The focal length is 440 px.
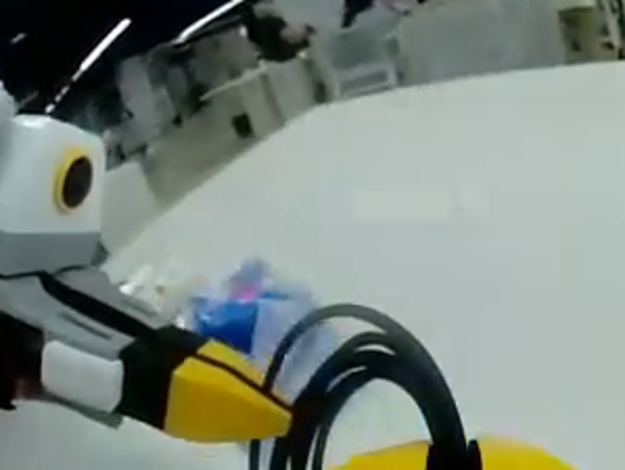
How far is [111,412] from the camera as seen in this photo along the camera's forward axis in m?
0.147

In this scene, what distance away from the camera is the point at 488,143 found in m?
0.555

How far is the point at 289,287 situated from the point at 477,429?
23.9 centimetres

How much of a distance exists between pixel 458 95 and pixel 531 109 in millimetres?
241

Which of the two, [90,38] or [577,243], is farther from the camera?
[90,38]

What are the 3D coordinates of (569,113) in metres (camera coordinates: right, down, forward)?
(0.358, -0.180, 0.539)

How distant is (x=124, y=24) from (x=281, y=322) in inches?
236.75

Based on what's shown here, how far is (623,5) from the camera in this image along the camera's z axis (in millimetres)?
1964

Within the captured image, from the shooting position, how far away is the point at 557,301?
273 mm

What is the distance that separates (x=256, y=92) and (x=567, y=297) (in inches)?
175.40

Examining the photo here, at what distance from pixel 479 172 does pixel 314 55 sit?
345.2cm

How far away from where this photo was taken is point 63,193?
176mm

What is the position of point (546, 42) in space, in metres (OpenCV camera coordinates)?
(0.574, -0.513, 0.952)

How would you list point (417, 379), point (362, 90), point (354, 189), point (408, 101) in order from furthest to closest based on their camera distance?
point (362, 90) → point (408, 101) → point (354, 189) → point (417, 379)

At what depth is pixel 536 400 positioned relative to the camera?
0.219m

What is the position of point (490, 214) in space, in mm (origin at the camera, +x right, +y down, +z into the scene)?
(173, -21, 408)

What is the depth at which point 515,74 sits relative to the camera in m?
0.828

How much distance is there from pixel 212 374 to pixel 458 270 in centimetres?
25.7

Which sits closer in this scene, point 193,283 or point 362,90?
point 193,283

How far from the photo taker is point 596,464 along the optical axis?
0.166 metres

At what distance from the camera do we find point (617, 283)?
257 millimetres

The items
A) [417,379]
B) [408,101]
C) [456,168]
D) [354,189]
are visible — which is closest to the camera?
[417,379]

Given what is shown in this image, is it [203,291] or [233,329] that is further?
[203,291]
